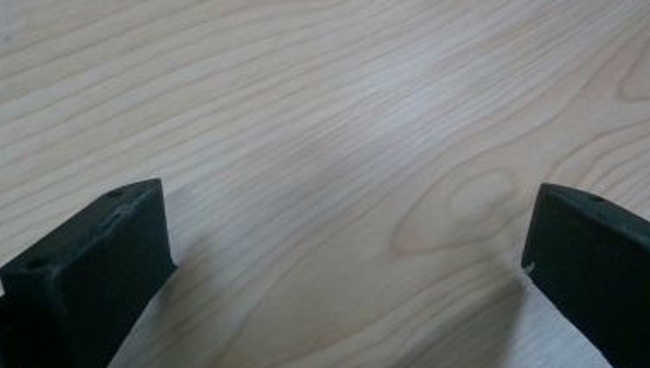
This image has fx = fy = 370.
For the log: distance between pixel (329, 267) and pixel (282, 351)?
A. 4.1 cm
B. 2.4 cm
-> B.
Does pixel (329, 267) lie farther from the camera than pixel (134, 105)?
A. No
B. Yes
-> A.
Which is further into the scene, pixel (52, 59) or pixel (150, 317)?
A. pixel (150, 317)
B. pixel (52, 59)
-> B.
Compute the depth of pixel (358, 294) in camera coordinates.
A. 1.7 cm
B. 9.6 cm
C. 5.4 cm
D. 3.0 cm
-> B.
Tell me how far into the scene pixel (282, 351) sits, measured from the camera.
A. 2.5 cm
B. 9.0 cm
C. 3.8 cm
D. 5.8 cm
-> B.
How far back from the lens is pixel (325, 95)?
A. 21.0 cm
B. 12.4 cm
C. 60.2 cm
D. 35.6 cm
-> B.
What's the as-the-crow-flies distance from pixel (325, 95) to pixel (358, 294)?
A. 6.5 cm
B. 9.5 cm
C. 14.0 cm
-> A.
